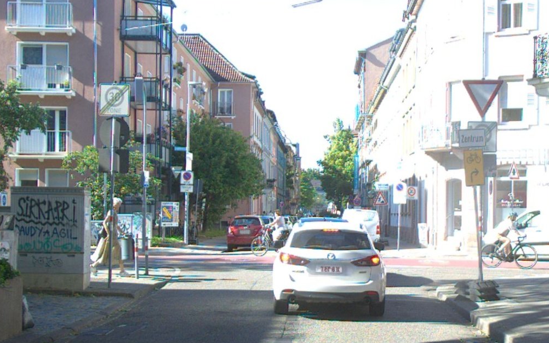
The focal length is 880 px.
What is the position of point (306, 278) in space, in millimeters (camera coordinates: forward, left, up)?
(13564, -491, -1574)

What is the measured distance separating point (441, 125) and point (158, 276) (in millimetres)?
20640

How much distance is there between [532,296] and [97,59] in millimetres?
30519

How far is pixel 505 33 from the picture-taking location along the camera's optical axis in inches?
1450

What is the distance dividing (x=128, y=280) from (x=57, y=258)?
8.74 feet

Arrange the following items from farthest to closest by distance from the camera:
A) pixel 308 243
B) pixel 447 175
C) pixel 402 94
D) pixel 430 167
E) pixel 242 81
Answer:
pixel 242 81, pixel 402 94, pixel 430 167, pixel 447 175, pixel 308 243

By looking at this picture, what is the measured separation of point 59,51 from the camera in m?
42.8

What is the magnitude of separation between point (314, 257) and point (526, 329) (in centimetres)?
356

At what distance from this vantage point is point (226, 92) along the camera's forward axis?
78.5 meters

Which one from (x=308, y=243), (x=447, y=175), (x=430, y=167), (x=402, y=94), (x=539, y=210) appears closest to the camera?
(x=308, y=243)

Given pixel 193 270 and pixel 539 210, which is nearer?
pixel 193 270

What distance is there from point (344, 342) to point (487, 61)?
2800cm

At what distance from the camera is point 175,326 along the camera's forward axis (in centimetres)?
1288

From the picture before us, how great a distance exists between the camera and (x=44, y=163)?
42.2 m

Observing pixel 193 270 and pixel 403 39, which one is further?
pixel 403 39

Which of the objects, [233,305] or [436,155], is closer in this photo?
[233,305]

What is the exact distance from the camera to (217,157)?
5093cm

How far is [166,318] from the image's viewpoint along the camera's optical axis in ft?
45.7

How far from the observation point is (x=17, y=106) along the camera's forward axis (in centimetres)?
3420

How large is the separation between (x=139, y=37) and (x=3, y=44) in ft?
20.4

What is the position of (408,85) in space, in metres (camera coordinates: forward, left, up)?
(53.01, -8.06, 4.95)

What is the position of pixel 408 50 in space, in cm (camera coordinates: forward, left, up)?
(5358, -814, 701)

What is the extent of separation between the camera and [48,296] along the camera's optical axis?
1659cm
